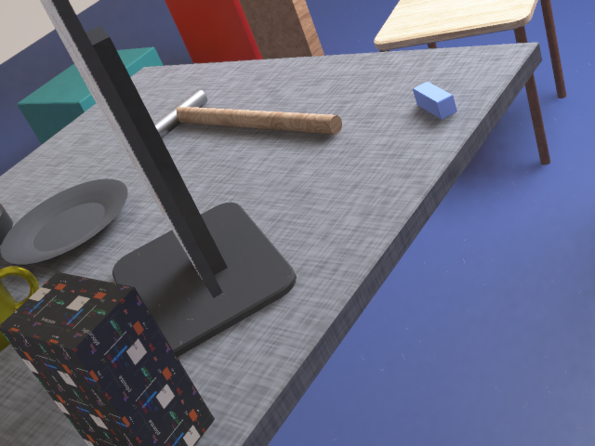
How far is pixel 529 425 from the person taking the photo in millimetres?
1502

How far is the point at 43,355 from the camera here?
0.567 metres

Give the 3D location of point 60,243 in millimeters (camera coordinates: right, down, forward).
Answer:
(-313, 28, 999)

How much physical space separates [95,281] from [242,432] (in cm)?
17.2

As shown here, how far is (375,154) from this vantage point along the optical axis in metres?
0.911

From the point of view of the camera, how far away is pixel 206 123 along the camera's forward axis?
3.759 feet

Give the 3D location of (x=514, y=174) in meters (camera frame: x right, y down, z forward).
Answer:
(0.633, -0.142, 2.204)

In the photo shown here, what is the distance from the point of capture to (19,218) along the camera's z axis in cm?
112.1

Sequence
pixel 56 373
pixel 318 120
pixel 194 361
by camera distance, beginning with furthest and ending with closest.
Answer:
pixel 318 120
pixel 194 361
pixel 56 373

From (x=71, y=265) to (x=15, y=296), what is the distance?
7.6 cm

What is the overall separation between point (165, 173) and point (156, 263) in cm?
16.2

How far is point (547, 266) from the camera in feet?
6.063

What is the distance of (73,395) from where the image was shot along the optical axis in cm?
58.9

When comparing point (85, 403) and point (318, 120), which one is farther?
point (318, 120)

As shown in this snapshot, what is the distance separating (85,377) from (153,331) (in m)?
0.062

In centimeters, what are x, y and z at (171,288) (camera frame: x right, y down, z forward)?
(-13.5, 7.0, 81.1)

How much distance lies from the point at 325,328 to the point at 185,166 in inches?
17.96

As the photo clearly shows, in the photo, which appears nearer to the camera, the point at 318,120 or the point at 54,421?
the point at 54,421

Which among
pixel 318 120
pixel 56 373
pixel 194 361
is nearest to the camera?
pixel 56 373

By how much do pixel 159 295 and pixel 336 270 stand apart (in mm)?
196

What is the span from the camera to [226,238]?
0.855 meters

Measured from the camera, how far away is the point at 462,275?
1927mm
